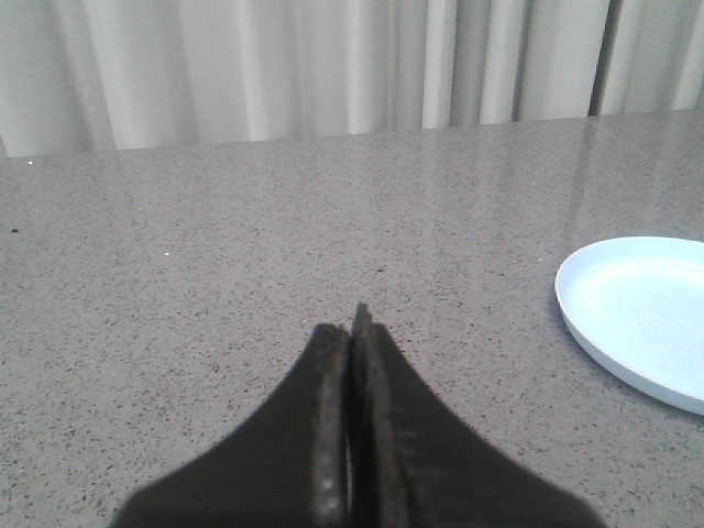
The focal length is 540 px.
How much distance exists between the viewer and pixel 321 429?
75 mm

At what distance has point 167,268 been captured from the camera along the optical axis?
1.488 feet

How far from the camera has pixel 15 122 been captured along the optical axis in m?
0.67

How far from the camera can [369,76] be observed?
27.66 inches

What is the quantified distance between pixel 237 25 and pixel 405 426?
25.71 inches

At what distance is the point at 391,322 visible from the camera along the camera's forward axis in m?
0.39

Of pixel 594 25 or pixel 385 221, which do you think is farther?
pixel 594 25

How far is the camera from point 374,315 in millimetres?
393

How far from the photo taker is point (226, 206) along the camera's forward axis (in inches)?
21.75

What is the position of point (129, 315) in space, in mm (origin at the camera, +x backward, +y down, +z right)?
(-400, 56, -165)

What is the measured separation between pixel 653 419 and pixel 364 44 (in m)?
0.53

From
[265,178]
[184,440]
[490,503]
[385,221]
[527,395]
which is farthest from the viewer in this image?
[265,178]

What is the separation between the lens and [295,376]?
0.09 m

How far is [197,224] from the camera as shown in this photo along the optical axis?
519mm

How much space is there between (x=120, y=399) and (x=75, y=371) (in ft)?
0.15

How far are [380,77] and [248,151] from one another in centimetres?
19.9

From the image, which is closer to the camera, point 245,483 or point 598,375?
point 245,483

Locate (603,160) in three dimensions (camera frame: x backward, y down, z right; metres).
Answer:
(-0.633, -0.093, 0.292)

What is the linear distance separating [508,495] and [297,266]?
0.40 m

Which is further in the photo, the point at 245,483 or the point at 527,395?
the point at 527,395

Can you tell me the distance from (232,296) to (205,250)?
80 millimetres

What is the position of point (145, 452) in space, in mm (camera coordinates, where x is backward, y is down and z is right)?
(-295, 116, -113)

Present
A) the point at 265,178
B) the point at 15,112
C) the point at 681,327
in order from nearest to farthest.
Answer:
the point at 681,327 < the point at 265,178 < the point at 15,112
